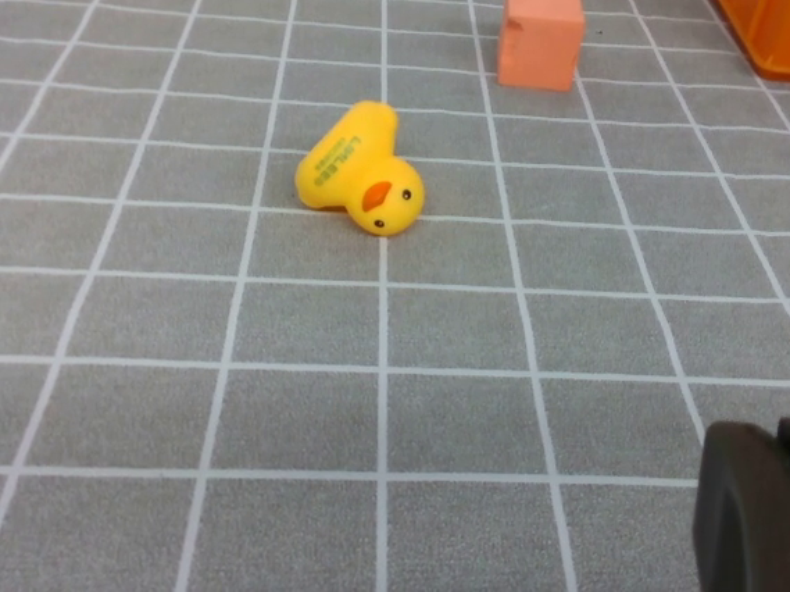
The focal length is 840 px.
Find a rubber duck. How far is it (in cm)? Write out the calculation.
Location: (360, 173)
Endpoints: (326, 135), (412, 221)
Size in pixels = √((412 - 326)² + (221 - 135)²) = 122 px
Real size ≈ 4.9 cm
Distance from the camera = focal length × real size / size in pixels = 840 × 4.9 / 122 = 33.7 cm
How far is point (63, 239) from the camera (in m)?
0.321
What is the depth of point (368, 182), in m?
0.324
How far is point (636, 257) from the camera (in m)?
0.344
